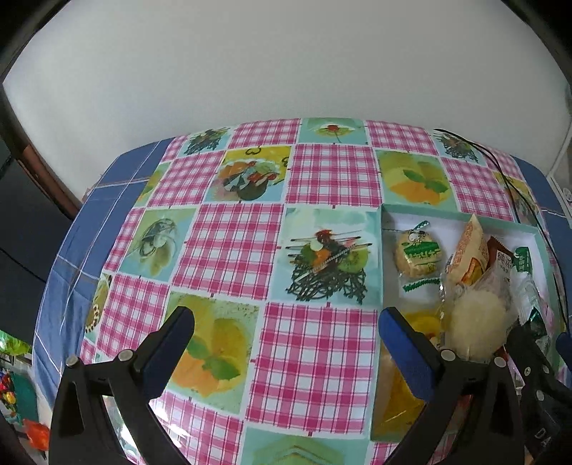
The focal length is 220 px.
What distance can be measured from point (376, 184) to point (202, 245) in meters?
0.234

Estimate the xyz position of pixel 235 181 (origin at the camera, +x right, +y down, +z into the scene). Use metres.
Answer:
(-0.071, -0.091, 0.300)

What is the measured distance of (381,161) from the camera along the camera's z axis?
0.279m

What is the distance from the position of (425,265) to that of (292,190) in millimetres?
182

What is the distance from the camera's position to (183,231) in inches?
10.89

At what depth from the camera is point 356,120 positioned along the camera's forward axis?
1.110 feet

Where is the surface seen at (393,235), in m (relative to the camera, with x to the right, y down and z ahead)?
(0.115, -0.010, 0.213)

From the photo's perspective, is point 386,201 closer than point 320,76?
Yes

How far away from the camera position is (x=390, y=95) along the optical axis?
298 millimetres

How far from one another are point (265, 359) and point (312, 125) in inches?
14.18

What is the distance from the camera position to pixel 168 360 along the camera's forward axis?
0.243 ft

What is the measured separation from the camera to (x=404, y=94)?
0.286 m

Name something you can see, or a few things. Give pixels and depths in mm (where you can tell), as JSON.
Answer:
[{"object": "box", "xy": [460, 216], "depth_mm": 196}, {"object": "pink-checked fruit-print cloth", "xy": [228, 247], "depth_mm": 252}, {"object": "bun", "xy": [479, 322]}]

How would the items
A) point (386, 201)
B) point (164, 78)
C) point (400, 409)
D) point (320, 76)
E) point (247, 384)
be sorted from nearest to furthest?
point (400, 409)
point (247, 384)
point (386, 201)
point (320, 76)
point (164, 78)

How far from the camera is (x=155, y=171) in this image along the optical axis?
375 mm

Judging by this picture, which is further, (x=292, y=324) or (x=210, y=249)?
(x=210, y=249)

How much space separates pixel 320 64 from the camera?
0.285m

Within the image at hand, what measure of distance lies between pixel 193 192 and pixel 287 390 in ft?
0.954
